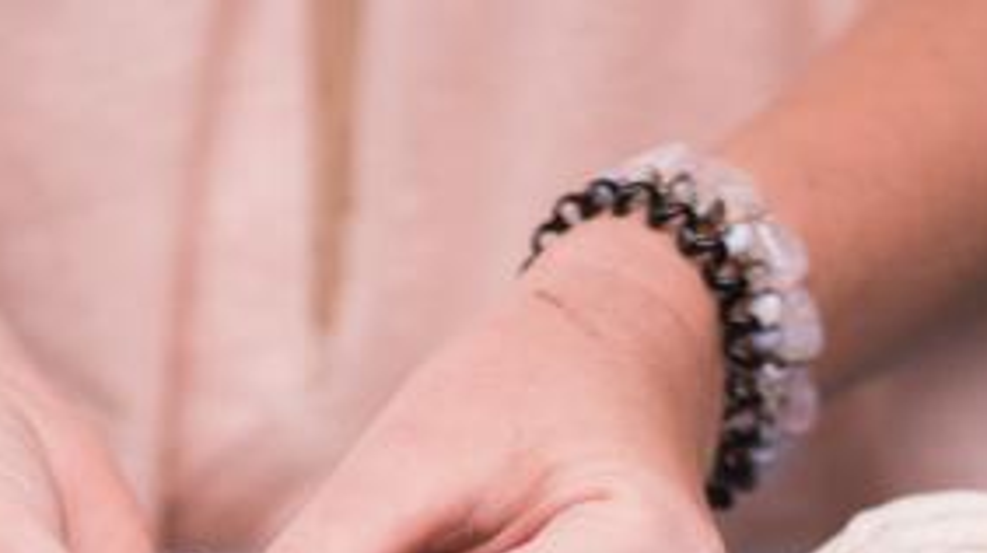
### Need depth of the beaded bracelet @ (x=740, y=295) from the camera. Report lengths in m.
About 0.893 m.

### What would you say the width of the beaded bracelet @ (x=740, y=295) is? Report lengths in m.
It's about 0.066 m across.

